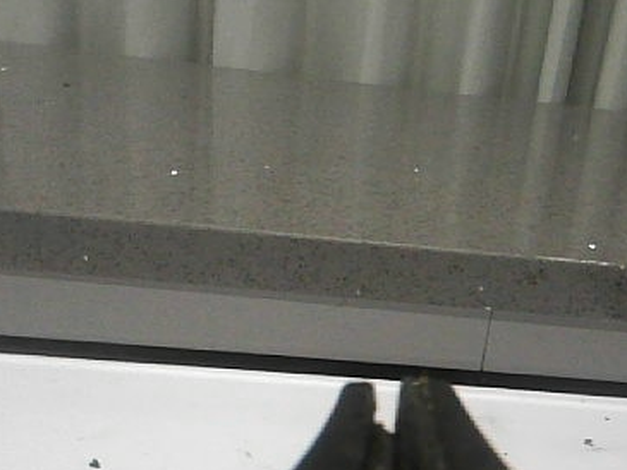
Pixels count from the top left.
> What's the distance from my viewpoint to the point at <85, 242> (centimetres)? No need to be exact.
53
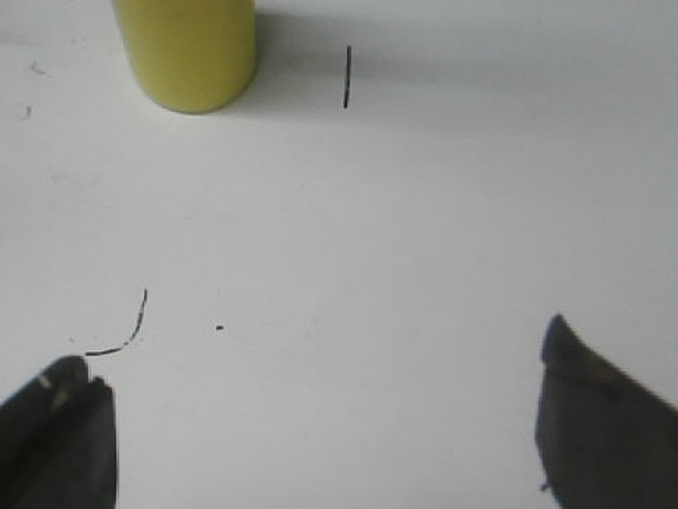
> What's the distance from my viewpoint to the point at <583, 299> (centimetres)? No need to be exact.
33
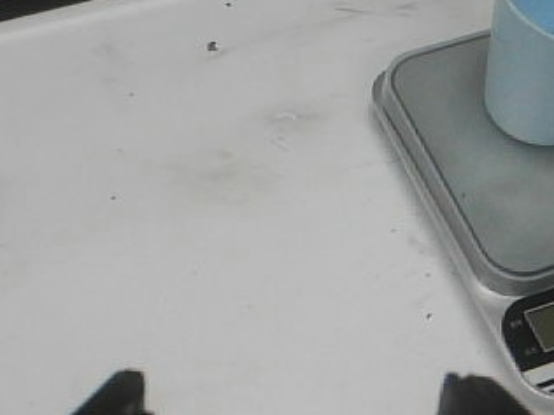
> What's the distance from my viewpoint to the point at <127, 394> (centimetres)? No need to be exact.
11
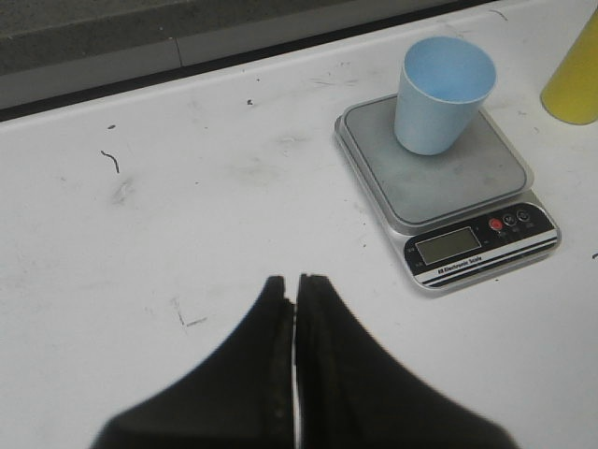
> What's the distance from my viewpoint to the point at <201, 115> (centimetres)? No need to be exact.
49
